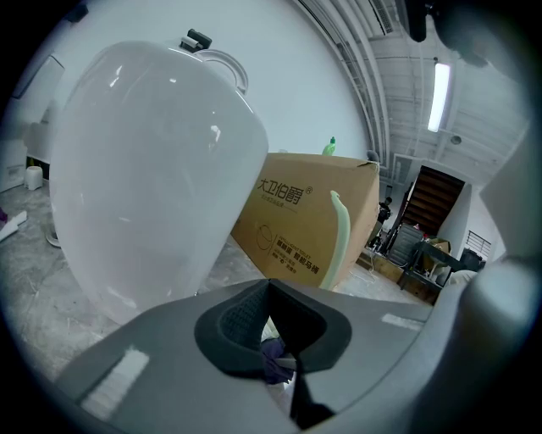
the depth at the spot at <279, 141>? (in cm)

99.5 cm from the camera.

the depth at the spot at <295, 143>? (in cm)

110.8 cm from the camera.

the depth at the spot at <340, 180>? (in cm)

44.8 cm from the camera.

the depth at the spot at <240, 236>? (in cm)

80.4 cm from the camera.

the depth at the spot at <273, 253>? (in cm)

59.2 cm from the camera.

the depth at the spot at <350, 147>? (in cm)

181.0 cm from the camera.

